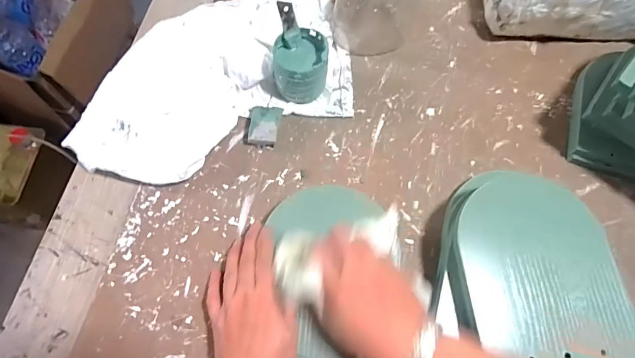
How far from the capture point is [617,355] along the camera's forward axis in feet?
1.08

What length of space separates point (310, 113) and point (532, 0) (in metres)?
0.30

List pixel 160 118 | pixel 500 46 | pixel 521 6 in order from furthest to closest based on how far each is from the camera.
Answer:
1. pixel 500 46
2. pixel 521 6
3. pixel 160 118

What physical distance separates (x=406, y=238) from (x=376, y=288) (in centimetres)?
12.6

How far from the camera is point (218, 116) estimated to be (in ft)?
1.42

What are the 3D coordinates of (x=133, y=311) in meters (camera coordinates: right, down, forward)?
(-0.185, 0.133, 0.373)

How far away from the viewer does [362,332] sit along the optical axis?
293 millimetres

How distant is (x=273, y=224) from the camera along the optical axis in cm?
38.3

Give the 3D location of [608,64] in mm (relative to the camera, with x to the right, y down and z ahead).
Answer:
(373, -147, 485)

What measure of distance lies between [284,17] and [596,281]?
40.8 cm

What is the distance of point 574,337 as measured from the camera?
332 millimetres

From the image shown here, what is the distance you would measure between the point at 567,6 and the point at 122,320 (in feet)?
2.04

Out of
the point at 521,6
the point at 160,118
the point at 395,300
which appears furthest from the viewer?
the point at 521,6

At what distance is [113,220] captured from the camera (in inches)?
16.20

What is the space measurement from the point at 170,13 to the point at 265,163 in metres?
0.27

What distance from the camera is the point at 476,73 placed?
1.676ft

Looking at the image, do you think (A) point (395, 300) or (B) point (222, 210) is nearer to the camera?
(A) point (395, 300)

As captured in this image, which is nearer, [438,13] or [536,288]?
[536,288]

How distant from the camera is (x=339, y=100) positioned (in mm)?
474

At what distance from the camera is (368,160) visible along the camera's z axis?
452 millimetres

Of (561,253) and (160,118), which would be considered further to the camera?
(160,118)

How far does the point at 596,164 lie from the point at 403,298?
1.085 ft

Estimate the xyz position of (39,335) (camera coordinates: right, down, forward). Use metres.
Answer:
(-0.275, 0.155, 0.367)
